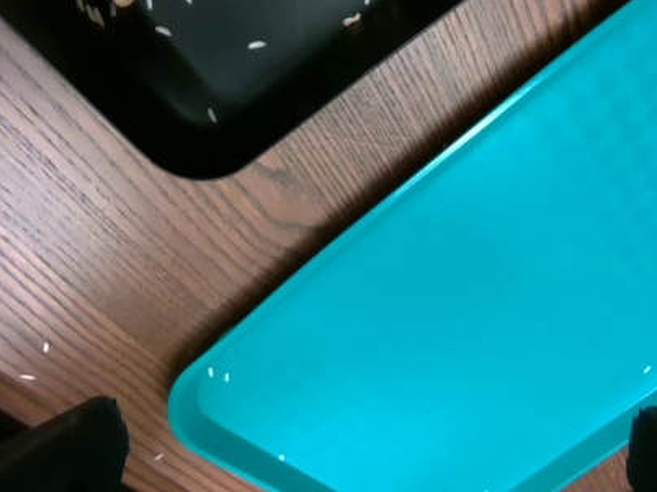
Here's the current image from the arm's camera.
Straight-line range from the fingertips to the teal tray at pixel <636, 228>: 27.7 centimeters.
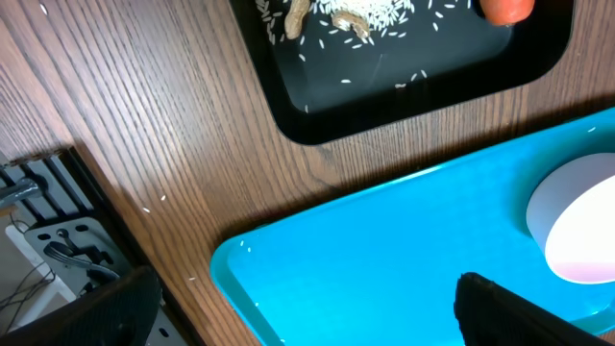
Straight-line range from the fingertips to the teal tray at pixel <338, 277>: 25.0 centimeters.
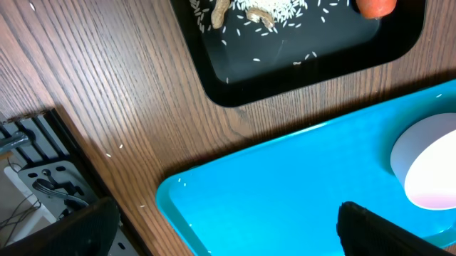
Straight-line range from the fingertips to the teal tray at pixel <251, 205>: 24.9 centimeters.
